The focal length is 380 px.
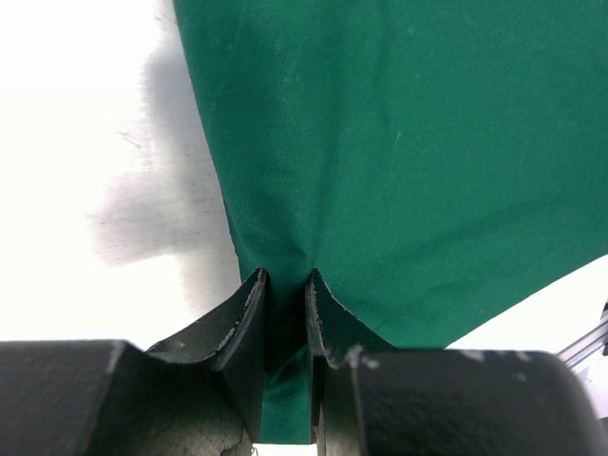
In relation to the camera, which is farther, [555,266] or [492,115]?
[555,266]

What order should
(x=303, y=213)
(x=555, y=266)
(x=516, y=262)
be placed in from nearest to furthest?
1. (x=303, y=213)
2. (x=516, y=262)
3. (x=555, y=266)

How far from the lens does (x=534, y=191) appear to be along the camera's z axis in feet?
0.840

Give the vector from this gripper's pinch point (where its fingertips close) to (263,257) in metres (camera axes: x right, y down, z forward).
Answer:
(-0.008, -0.008, -0.020)

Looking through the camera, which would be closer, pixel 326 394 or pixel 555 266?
pixel 326 394

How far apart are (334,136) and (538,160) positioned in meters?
0.169

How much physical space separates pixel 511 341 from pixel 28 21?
19.41 inches

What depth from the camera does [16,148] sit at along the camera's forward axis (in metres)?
0.138

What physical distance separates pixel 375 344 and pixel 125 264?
137 millimetres

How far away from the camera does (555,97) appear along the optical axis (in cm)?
23.0

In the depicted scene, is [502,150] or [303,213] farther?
[502,150]

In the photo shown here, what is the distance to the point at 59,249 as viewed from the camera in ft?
0.513

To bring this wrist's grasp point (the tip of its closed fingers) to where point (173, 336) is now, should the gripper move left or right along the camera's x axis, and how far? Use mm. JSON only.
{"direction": "left", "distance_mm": 23}

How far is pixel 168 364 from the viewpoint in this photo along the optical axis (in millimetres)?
41

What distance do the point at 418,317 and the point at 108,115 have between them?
20.0 cm

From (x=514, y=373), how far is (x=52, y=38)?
170 mm

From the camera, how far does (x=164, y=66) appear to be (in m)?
0.156

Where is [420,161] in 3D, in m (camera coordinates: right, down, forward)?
(0.062, -0.037, 0.195)

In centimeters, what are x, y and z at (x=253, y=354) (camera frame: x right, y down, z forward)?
(-1.2, 2.9, 8.9)

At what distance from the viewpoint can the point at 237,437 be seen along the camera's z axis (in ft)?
0.243

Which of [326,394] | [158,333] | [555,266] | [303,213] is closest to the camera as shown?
[326,394]

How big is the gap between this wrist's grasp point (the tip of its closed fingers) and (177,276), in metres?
0.070

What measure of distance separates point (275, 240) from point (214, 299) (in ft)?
0.297

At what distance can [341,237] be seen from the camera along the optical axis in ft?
0.591

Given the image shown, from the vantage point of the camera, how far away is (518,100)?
0.217 m

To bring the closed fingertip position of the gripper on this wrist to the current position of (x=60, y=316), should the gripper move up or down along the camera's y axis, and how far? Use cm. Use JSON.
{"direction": "down", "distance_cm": 2.1}

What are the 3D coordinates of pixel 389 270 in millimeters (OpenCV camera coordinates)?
(48, 21, 205)
